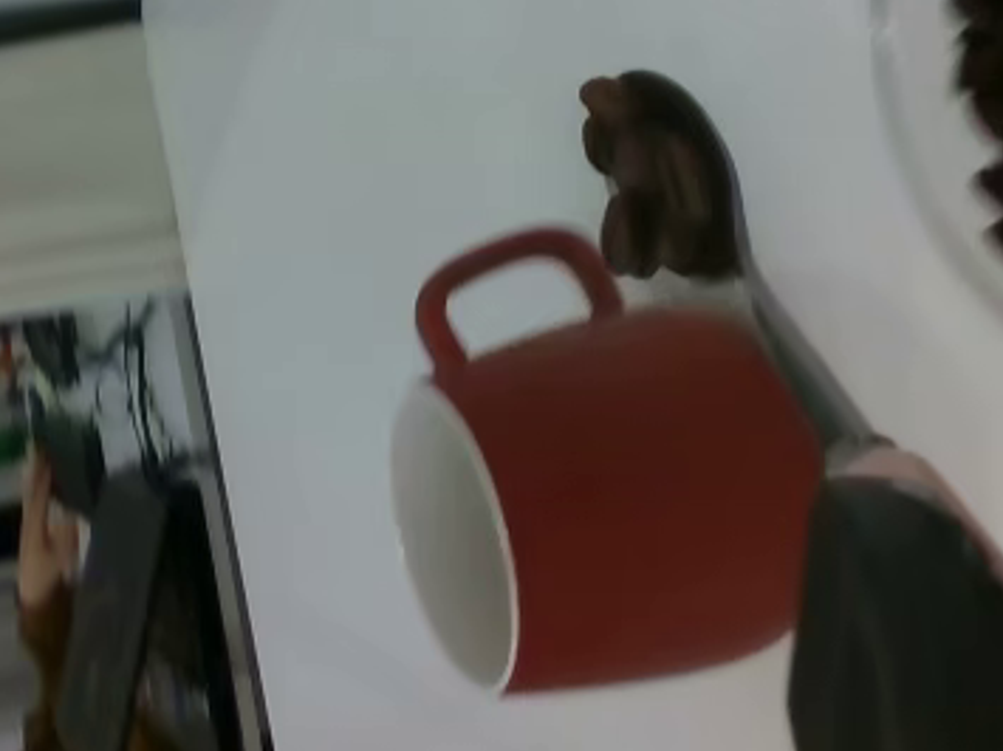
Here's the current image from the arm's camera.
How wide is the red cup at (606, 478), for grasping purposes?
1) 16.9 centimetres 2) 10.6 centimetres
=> 2)
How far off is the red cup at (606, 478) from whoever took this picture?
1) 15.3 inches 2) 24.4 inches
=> 1)
